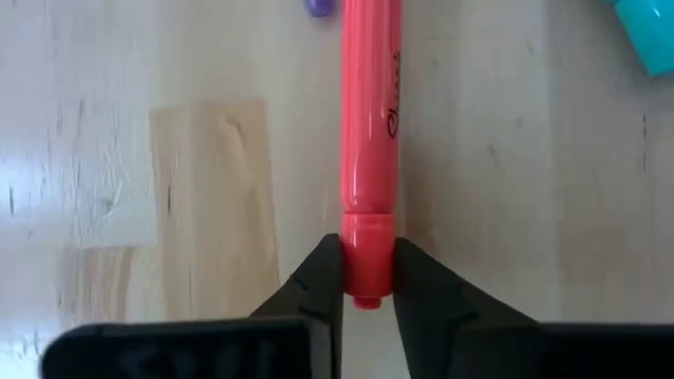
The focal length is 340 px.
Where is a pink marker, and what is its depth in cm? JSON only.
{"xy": [371, 125], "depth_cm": 8.9}
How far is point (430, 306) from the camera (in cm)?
6.8
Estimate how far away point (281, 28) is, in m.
0.108
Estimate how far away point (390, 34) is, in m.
0.089
